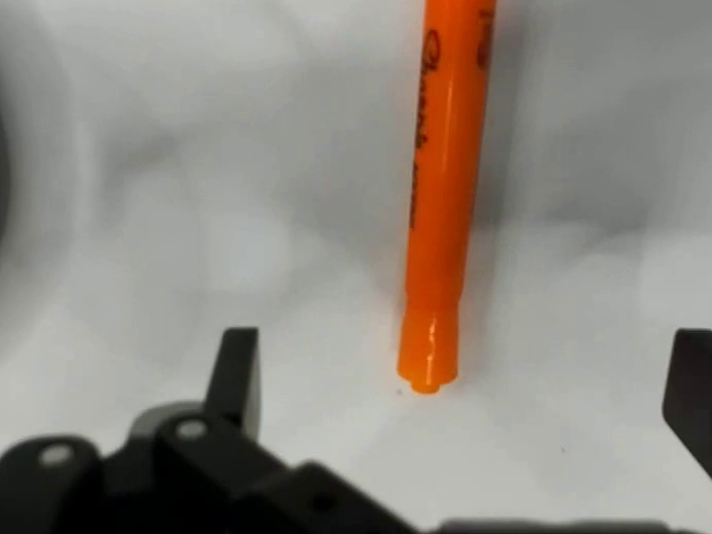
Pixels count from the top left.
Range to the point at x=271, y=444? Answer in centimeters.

26 cm.

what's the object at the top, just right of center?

an orange marker

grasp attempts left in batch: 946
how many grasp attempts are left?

946 attempts

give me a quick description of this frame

An orange marker with dark lettering lies on a white surface, with black gripper parts visible along the lower edges.

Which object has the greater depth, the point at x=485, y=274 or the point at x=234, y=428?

The point at x=485, y=274.

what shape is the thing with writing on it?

It's a long, thin cylinder.

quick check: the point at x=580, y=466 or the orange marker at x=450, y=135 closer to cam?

The orange marker at x=450, y=135.

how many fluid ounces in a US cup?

8 fluid ounces

